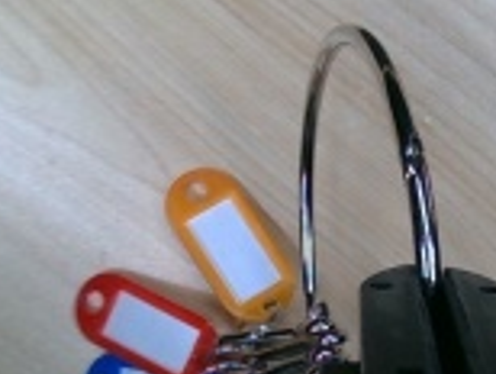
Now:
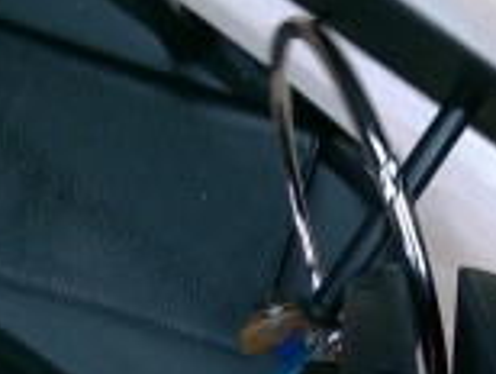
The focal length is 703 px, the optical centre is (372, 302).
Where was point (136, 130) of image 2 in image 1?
out of view
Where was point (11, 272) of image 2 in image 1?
out of view
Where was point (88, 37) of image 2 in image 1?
out of view
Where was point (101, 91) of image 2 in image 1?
out of view
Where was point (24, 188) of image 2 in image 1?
out of view
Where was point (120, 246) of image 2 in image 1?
out of view
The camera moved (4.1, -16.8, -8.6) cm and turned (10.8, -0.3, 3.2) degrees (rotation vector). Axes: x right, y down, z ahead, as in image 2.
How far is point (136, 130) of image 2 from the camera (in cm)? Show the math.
Match in image 1: out of view, so can't triangulate
Estimated depth ≈ 26.4 cm
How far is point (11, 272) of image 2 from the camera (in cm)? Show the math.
Match in image 1: out of view, so can't triangulate
Estimated depth ≈ 26.1 cm
